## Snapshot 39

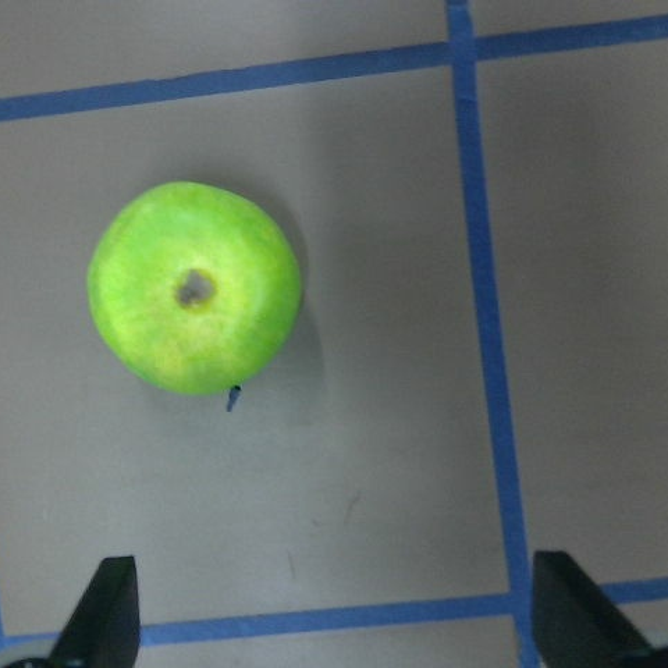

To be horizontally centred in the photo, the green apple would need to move right.
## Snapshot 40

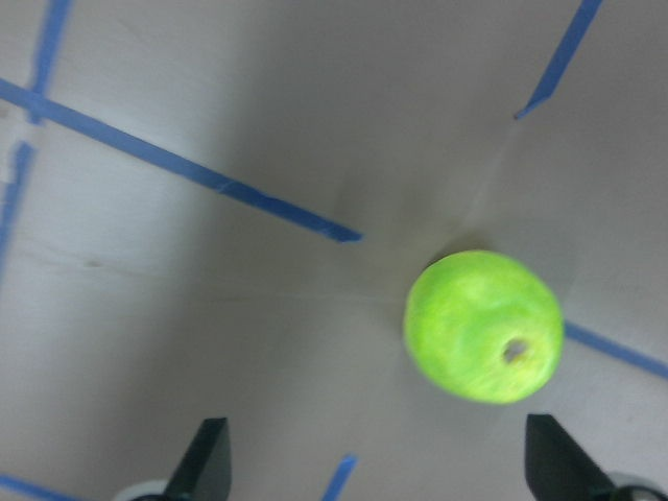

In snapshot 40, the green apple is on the right.
